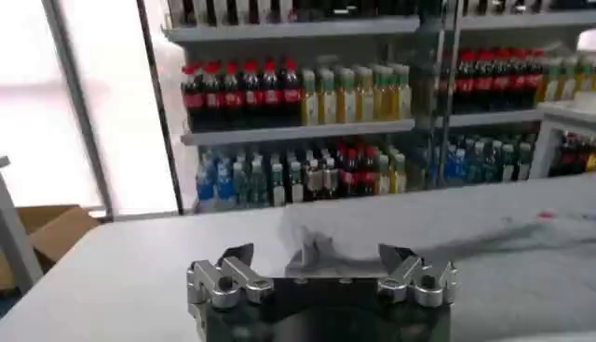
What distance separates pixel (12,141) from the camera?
Approximately 1.68 metres.
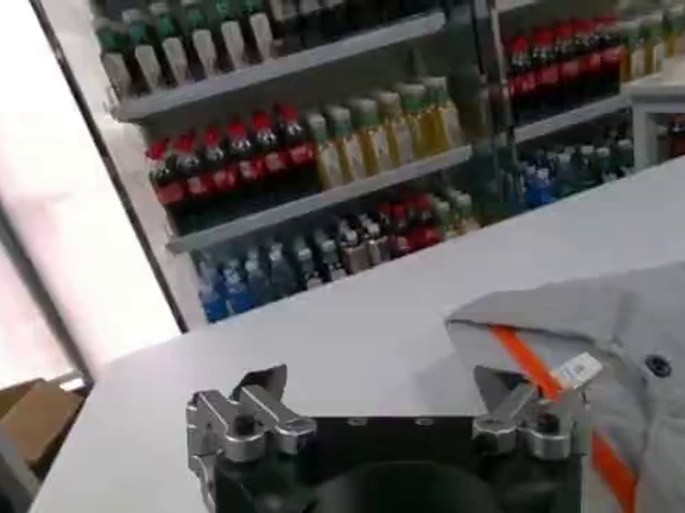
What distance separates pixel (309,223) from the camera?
Approximately 1.49 metres.
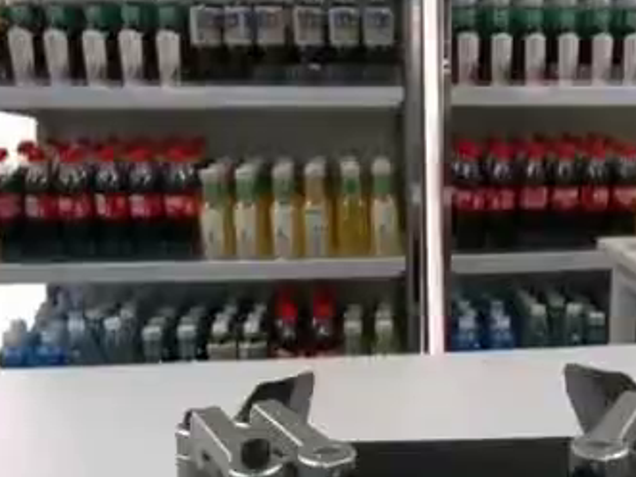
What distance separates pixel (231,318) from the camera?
Approximately 1.49 metres.
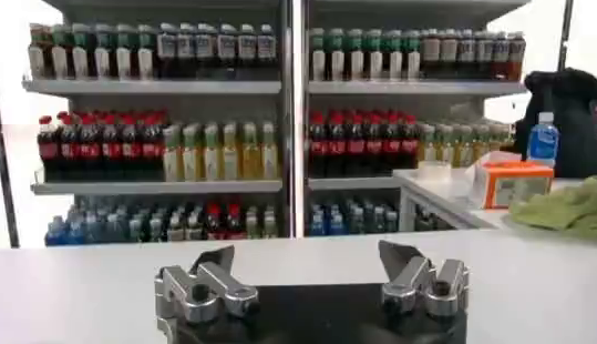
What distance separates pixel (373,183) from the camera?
Approximately 1.37 metres.
